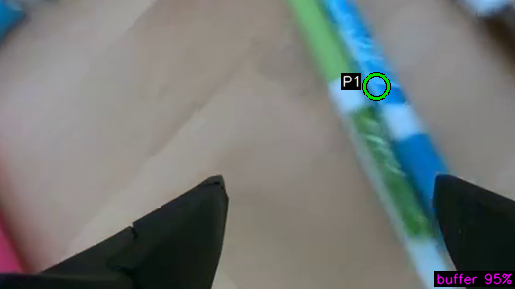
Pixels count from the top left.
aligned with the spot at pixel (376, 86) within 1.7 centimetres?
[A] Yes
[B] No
[B] No

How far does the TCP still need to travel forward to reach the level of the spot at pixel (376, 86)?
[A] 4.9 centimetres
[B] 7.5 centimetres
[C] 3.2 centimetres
[C] 3.2 centimetres

